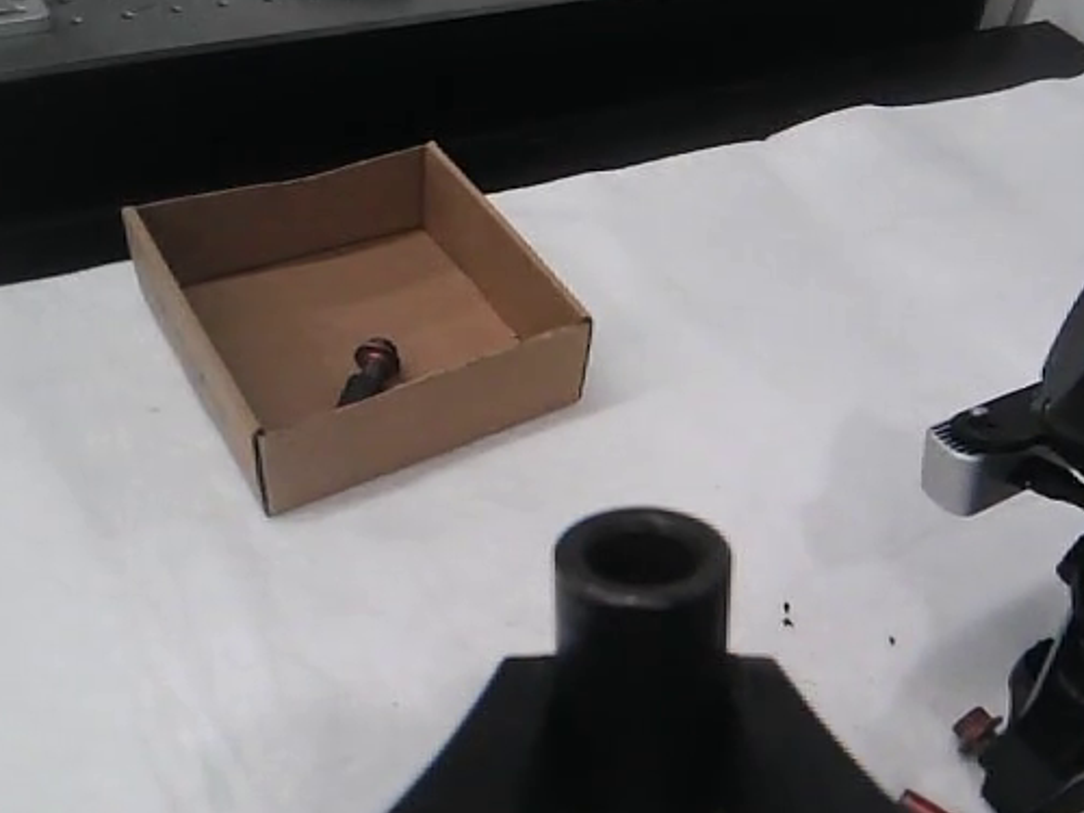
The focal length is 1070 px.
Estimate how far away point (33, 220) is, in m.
0.537
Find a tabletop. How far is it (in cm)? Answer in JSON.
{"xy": [194, 688], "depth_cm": 37.2}
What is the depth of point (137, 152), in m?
0.563
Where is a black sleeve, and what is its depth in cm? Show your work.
Pixel: (644, 610)
Opposite edges: (553, 685), (727, 685)
Span in the image = 727 − 553 = 174 px
Physical span ≈ 1.7 cm
Depth = focal length × physical span ÷ span in the image = 1070 × 1.7 ÷ 174 = 10.5 cm
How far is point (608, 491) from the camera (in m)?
0.456
